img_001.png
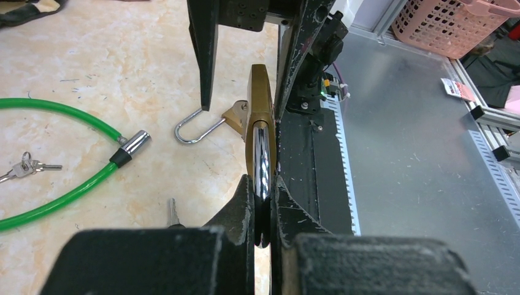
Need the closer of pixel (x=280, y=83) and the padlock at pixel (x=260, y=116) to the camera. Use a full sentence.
Of the padlock at pixel (x=260, y=116) and pixel (x=280, y=83), the one nearer the lens is the padlock at pixel (x=260, y=116).
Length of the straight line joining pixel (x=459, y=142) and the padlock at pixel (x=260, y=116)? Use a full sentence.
Going straight from pixel (x=459, y=142) to the padlock at pixel (x=260, y=116) covers 63.0 cm.
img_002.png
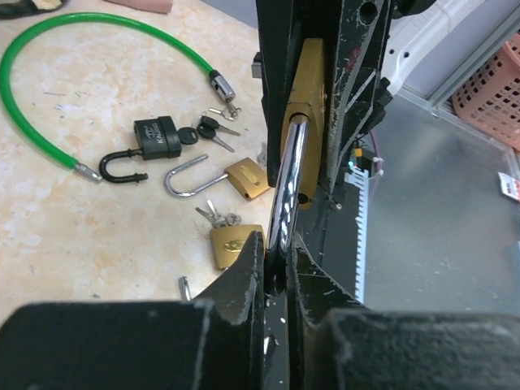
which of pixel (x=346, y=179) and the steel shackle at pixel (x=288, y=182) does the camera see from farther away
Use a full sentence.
From the camera's viewpoint, the farther of pixel (x=346, y=179) and the steel shackle at pixel (x=288, y=182) is pixel (x=346, y=179).
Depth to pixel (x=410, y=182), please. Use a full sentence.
Judging by eye, pixel (x=410, y=182) is 62.6 cm from the camera.
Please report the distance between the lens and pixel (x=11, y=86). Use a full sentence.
The distance from the camera to pixel (x=11, y=86) is 44.3 cm.
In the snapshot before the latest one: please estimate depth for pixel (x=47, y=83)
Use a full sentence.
Judging by eye, pixel (x=47, y=83) is 38.9 cm from the camera.
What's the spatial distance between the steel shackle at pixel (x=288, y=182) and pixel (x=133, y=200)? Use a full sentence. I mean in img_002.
Pixel (x=133, y=200) lies at a distance from the steel shackle at pixel (x=288, y=182) of about 32.7 cm.
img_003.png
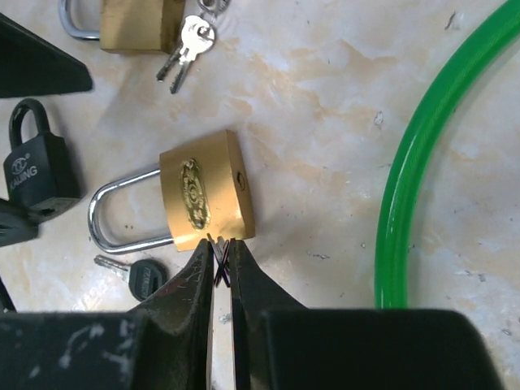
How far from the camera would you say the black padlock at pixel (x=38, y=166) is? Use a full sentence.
From the lens, the black padlock at pixel (x=38, y=166) is about 21.9 cm away.
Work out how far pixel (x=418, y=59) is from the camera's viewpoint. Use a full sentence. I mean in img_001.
Pixel (x=418, y=59) is at a depth of 76.0 cm.
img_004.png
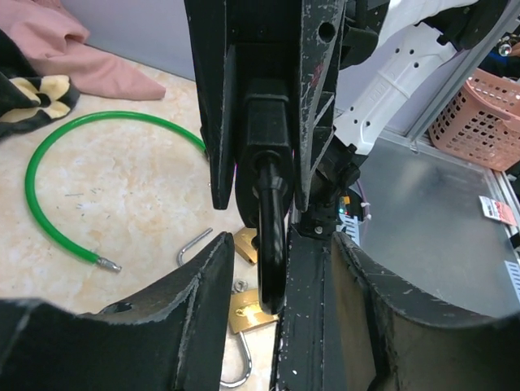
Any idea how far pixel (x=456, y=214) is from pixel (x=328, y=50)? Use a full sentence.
Measured point to point, pixel (x=456, y=214) and pixel (x=328, y=50) are 72.4 cm apart.
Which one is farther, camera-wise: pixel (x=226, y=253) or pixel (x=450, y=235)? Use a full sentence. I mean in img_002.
Of the two, pixel (x=226, y=253) and pixel (x=450, y=235), the farther is pixel (x=450, y=235).
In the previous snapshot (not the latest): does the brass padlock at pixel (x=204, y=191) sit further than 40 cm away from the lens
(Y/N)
N
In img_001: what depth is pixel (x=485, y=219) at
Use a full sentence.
Looking through the camera, pixel (x=485, y=219) is about 47.3 cm away.
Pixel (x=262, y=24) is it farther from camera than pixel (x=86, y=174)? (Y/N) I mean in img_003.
N
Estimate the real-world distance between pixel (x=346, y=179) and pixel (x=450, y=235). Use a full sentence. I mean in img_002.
The actual distance between pixel (x=346, y=179) and pixel (x=450, y=235) is close to 21.2 cm.
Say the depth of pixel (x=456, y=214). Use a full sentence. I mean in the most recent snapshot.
Looking through the camera, pixel (x=456, y=214) is about 74.7 cm away.
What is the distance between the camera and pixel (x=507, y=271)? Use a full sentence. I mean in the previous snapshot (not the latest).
Looking through the camera, pixel (x=507, y=271) is about 14.3 cm away.
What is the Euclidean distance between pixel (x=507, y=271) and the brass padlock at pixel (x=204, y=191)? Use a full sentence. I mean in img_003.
As the crow flies, pixel (x=507, y=271) to the brass padlock at pixel (x=204, y=191) is 13.3 cm.
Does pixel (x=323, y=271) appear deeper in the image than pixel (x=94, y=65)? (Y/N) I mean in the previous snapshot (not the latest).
N
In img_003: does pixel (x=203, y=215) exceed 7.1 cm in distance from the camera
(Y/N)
Y
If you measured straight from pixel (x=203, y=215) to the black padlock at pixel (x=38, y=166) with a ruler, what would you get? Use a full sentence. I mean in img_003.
A straight line from pixel (x=203, y=215) to the black padlock at pixel (x=38, y=166) would be 12.6 cm long.
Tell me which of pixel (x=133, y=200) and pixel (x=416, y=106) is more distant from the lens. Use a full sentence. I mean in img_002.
Out of pixel (x=133, y=200) and pixel (x=416, y=106), the one further from the camera is pixel (x=416, y=106).
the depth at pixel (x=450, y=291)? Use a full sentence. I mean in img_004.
Measured from the camera, pixel (x=450, y=291) is 60.8 cm away.
